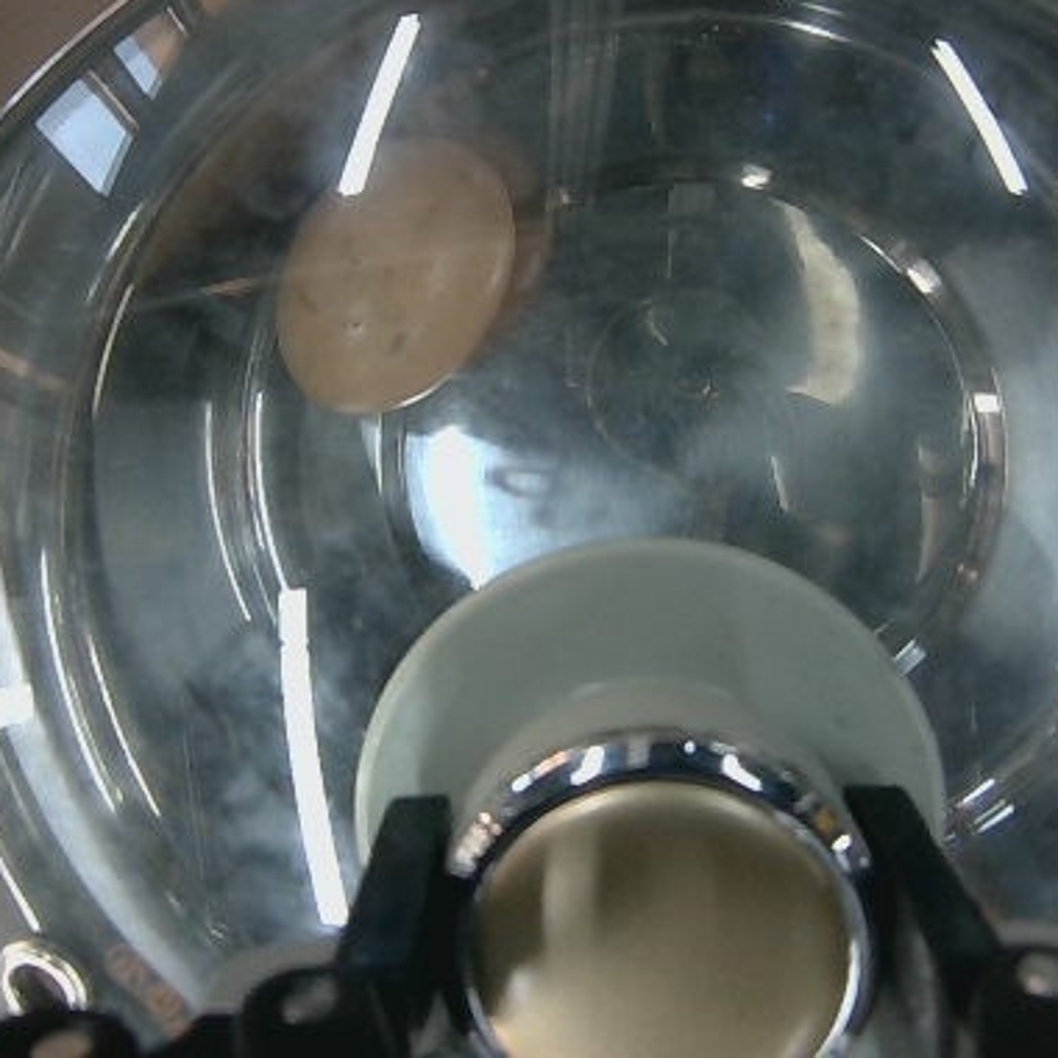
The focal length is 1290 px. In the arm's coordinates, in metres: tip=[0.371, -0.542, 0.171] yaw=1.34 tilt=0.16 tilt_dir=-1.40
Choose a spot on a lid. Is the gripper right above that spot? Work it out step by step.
Lid: at (772, 165)
Where the gripper would land: (644, 864)
Offset right in the picture ≈ 0.017 m
Offset up in the picture ≈ 0.087 m
Picture right, in the arm's axes = (cos(yaw), sin(yaw)) = (cos(1.34), sin(1.34)) = (0.229, 0.973)
Picture up, in the arm's axes = (-sin(yaw), cos(yaw)) = (-0.973, 0.229)
Move = offset right * picture right + offset up * picture up = 0.017 * (0.229, 0.973) + 0.087 * (-0.973, 0.229) = (-0.081, 0.036) m
Target = tip + move = (0.371, -0.542) + (-0.081, 0.036) = (0.290, -0.506) m
Distance to move = sqrt((-0.081)^2 + 0.036^2) = 0.089 m
Lined up (within 0.02 m)? 0.089 >= 0.02, so no
